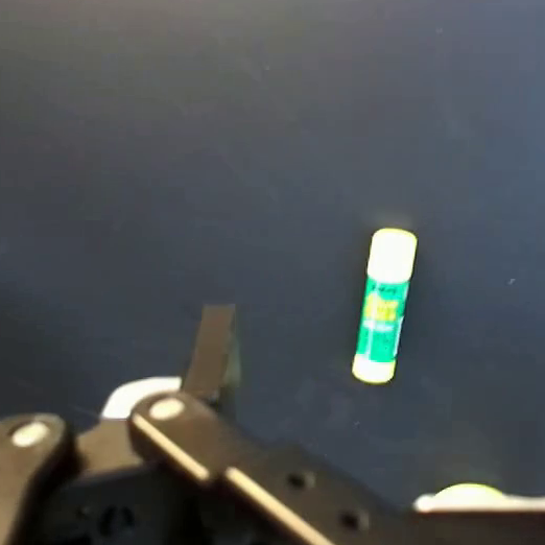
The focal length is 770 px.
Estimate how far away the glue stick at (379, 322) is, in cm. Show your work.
True size ≈ 11.9 cm
Edges: (369, 382), (396, 229)
Apparent size = √((396 − 369)² + (382 − 229)²) = 155 px
Depth = focal length × true size ÷ apparent size = 770 × 11.9 ÷ 155 = 59.1 cm
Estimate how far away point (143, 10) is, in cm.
55.0
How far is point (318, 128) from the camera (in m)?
0.558
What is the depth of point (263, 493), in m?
0.089
